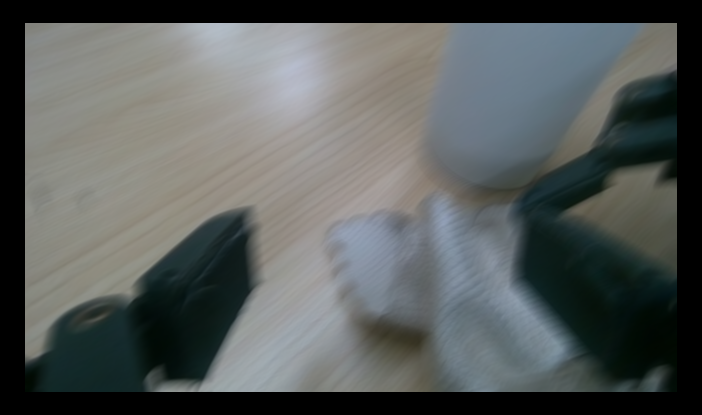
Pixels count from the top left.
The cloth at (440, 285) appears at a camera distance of five inches.
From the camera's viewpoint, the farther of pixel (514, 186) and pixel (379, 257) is pixel (514, 186).
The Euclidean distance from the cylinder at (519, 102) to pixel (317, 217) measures five inches.
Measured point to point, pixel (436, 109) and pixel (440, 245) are five inches apart.
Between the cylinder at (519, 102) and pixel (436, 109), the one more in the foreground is the cylinder at (519, 102).
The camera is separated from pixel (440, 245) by five inches.
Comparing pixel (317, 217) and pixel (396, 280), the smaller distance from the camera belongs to pixel (396, 280).
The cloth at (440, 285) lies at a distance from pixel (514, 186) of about five inches.
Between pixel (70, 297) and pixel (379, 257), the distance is six inches.
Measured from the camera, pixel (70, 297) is seven inches away.
